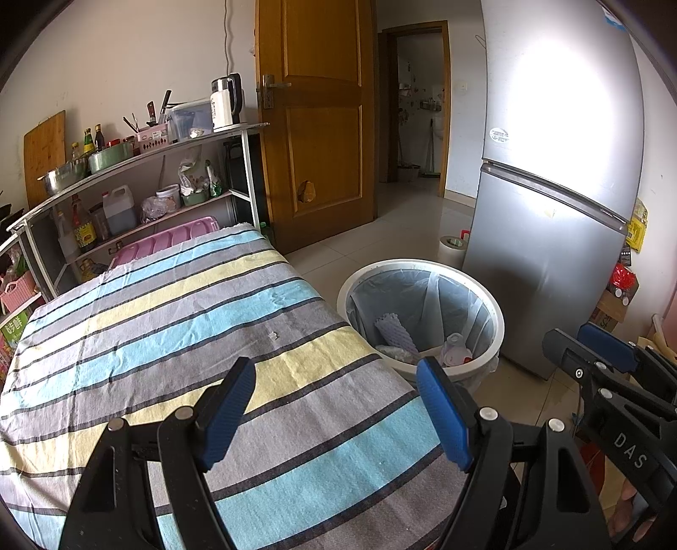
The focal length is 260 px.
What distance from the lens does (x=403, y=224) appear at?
5.851 feet

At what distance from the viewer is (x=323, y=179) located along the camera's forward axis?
4.484 ft

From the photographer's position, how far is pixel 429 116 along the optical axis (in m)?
2.919

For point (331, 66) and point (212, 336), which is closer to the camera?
point (212, 336)

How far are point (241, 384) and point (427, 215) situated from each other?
6.871ft

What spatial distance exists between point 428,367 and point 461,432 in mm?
39

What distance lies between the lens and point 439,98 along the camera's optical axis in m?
2.688

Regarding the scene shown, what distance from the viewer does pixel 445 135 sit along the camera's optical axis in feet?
6.703

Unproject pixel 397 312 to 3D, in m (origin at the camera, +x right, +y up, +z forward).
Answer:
(0.115, -0.039, 0.466)

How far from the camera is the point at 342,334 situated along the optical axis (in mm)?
253

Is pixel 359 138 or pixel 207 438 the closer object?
pixel 207 438

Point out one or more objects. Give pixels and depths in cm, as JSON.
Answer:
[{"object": "shelf", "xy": [141, 159], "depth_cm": 68.1}, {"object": "tiny crumb", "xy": [273, 335], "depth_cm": 25.5}, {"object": "striped desk", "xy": [169, 321], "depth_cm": 27.0}]

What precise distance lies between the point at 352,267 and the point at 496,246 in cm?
76.2

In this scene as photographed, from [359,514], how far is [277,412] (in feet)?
0.329

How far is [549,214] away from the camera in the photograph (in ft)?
1.610

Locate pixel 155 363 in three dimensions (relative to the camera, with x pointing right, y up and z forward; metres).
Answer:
(-0.188, -0.076, 0.218)

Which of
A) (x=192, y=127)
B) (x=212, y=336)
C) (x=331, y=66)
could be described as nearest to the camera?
(x=212, y=336)

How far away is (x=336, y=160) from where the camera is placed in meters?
1.357
